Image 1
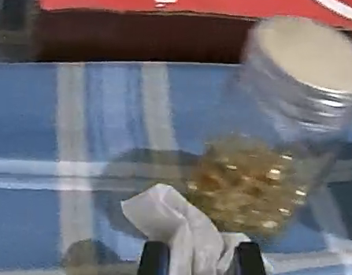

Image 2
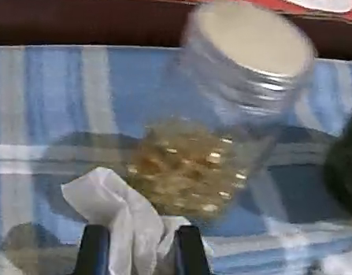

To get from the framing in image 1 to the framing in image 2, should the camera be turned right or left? right
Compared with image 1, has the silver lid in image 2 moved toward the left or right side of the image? left
